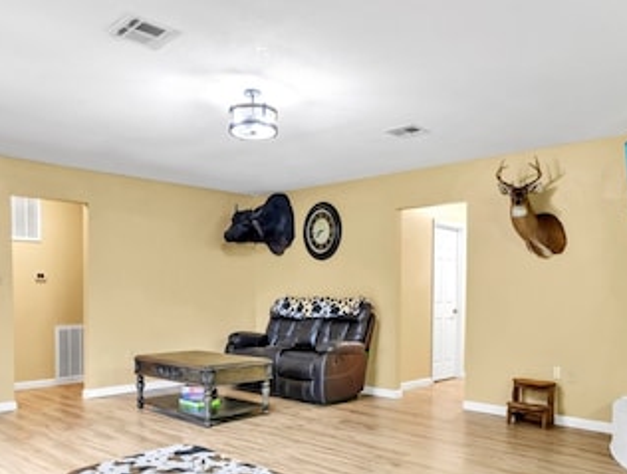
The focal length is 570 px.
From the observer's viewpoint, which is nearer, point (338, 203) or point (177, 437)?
point (177, 437)

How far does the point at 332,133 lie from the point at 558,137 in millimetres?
1915

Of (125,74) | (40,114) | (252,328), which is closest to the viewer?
(125,74)

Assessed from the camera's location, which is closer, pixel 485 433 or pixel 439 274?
pixel 485 433

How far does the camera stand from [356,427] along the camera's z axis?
4.80 metres

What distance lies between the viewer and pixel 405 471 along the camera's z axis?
11.7ft

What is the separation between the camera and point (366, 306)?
6.48 m

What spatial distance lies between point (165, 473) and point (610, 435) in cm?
398

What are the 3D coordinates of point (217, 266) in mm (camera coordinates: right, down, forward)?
(-1264, 438, 7508)

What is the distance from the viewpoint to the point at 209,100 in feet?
13.1

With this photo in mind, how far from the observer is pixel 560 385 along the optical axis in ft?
16.3

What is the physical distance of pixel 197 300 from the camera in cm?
723

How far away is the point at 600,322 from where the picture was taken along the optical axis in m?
4.80

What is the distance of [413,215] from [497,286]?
5.14ft

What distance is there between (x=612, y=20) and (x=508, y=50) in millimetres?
510

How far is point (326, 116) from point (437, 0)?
1.71 metres

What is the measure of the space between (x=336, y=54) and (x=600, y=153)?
2.86 metres

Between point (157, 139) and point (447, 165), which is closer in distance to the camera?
point (157, 139)

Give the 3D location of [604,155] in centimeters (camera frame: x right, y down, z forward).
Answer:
(247, -65, 494)

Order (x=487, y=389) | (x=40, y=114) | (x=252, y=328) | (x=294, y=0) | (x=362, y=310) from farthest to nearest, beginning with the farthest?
1. (x=252, y=328)
2. (x=362, y=310)
3. (x=487, y=389)
4. (x=40, y=114)
5. (x=294, y=0)

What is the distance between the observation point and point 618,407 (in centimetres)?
405

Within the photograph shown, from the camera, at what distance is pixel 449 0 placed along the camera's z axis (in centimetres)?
273

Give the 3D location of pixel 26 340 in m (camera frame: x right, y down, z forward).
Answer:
(-3.49, 1.29, 6.79)
